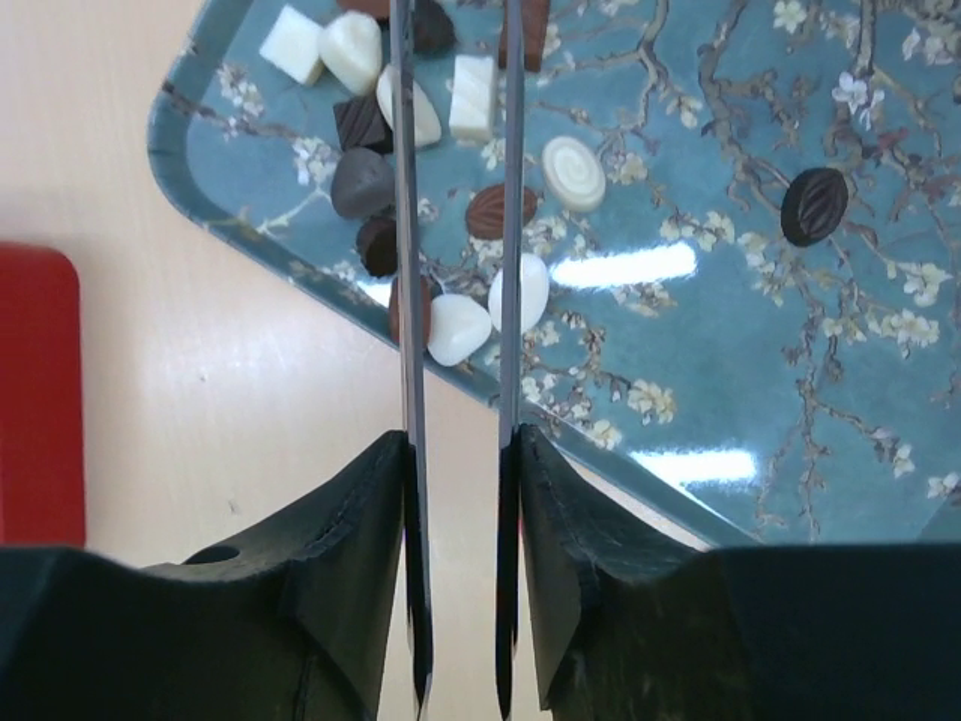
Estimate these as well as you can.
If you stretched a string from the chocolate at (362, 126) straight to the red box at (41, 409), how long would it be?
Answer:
21.5 cm
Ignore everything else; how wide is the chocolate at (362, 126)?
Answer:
2.3 cm
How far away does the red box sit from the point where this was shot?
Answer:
29.6 cm
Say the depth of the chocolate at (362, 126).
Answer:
28.0 cm
